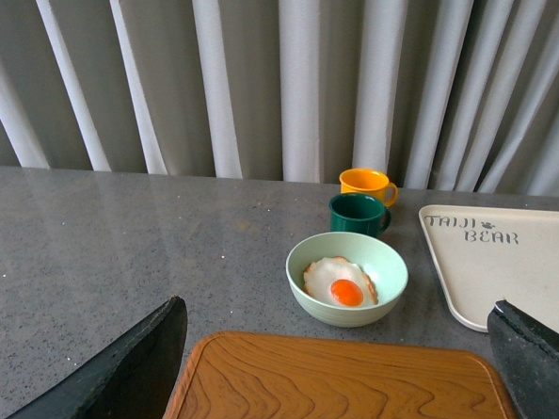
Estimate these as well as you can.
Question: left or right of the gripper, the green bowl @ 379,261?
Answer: right

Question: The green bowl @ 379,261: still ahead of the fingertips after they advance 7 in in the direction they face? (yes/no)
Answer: yes

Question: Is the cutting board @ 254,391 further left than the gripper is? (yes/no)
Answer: yes

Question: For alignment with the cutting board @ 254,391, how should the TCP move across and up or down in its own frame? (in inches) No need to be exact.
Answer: left: 2 in, down: 8 in

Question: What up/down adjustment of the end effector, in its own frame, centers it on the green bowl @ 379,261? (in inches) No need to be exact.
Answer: down: 7 in

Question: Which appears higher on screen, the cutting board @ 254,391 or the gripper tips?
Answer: the gripper tips

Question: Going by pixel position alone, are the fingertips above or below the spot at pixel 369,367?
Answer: above

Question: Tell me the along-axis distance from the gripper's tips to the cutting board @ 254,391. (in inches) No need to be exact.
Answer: 5 in

